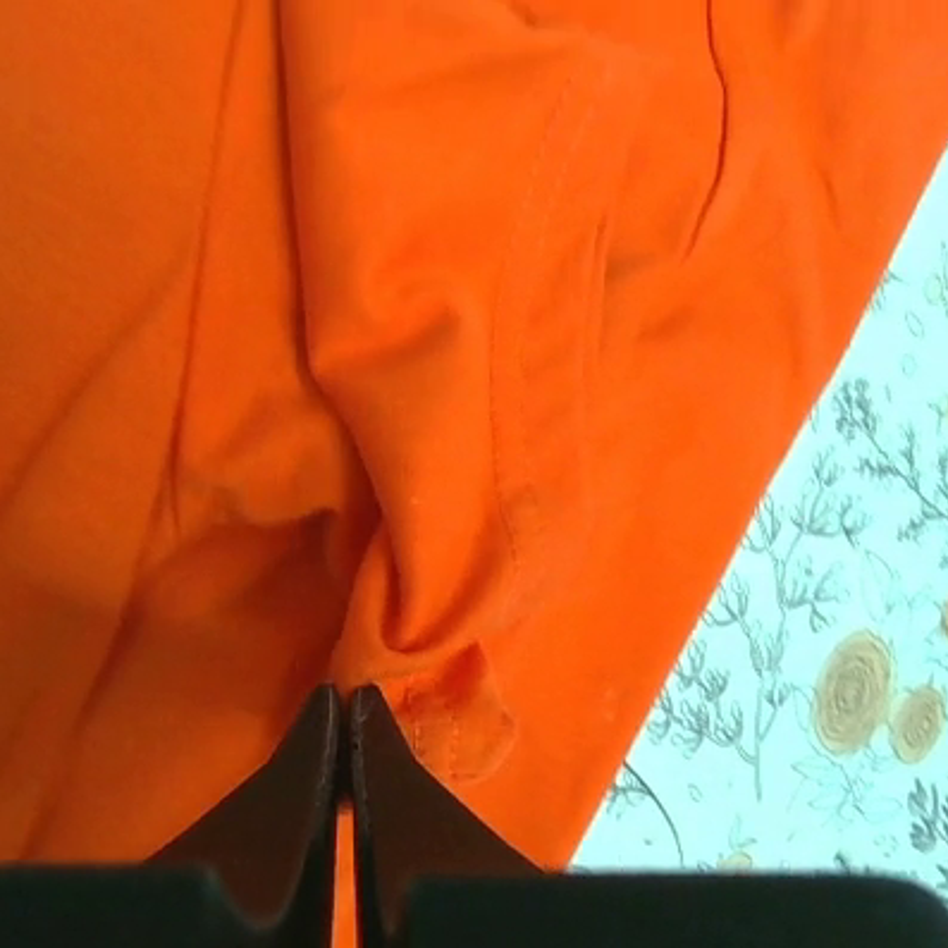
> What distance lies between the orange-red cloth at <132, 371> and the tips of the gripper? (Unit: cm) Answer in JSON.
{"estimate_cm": 6.6}
